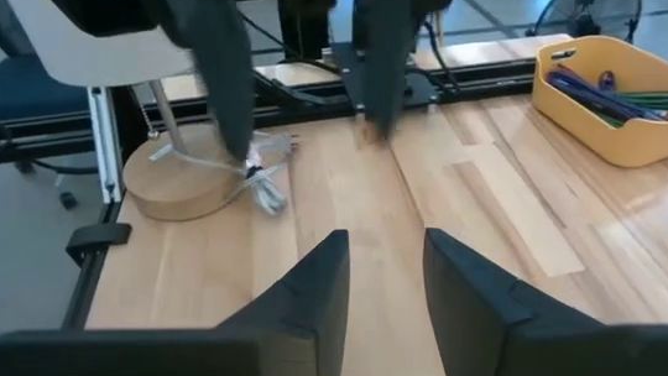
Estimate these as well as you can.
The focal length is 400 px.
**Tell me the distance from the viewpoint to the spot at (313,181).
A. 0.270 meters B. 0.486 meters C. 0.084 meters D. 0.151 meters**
B

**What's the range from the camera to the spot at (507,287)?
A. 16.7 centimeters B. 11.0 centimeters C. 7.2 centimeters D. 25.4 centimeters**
C

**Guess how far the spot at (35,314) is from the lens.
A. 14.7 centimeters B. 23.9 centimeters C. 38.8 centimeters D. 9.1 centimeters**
C

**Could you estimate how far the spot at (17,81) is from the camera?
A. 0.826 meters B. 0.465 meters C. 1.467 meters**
C

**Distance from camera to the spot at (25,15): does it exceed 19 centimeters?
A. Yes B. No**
A

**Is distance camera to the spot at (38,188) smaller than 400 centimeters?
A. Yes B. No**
A

